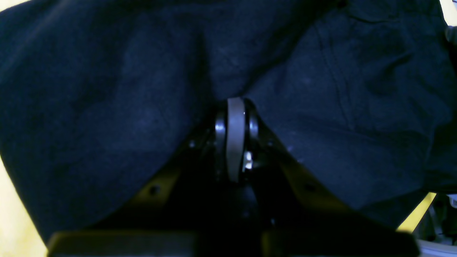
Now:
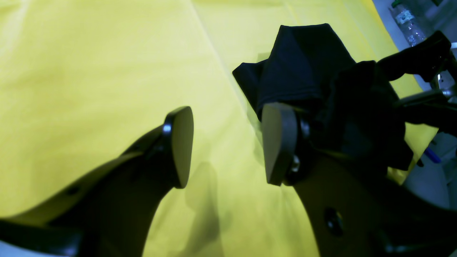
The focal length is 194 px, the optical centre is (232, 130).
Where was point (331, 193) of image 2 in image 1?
on the gripper
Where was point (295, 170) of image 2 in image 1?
on the gripper
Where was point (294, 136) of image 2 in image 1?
moved
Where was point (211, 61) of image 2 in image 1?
out of view
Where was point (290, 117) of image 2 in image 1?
moved
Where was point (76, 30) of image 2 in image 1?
out of view
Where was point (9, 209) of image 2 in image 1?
out of view
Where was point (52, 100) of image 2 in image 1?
out of view
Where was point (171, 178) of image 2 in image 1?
on the gripper
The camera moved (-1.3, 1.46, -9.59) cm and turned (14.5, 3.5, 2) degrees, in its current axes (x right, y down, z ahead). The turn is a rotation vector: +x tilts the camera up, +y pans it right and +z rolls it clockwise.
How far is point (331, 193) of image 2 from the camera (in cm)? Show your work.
In image 1: it moves with the camera, so can't triangulate
Depth by eye ≈ 6.8 cm
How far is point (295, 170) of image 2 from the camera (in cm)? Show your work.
In image 1: it moves with the camera, so can't triangulate
Depth by eye ≈ 8.6 cm
